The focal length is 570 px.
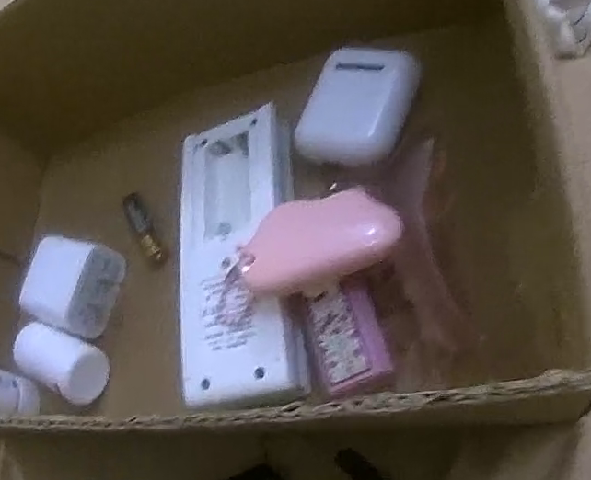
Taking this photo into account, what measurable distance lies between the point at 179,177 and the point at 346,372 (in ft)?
0.457

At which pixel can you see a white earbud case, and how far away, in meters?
(359, 107), 0.218 meters

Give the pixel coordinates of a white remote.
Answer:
[226,275]

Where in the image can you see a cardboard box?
(557, 217)

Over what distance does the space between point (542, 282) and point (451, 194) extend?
0.160ft

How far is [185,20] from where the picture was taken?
9.69 inches

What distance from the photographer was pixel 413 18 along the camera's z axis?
238 millimetres

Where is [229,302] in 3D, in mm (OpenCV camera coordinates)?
(-24, 22, 206)

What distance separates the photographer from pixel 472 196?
0.201m

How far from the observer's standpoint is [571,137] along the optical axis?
9.2 centimetres

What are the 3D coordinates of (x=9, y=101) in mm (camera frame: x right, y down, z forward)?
(-164, -85, 291)

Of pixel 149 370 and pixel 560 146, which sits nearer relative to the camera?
pixel 560 146

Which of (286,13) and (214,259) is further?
(286,13)

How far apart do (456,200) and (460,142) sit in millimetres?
26

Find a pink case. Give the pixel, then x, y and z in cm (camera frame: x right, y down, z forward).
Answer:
(327, 245), at (1.0, 0.2, 18.4)

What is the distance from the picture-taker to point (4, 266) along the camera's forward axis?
0.965 ft

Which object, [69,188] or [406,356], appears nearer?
[406,356]

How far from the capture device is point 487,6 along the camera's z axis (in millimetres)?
224

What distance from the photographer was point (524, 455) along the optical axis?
155mm

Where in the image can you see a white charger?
(74, 277)

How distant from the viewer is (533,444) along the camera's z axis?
15.5cm

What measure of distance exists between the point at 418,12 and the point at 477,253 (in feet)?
0.379
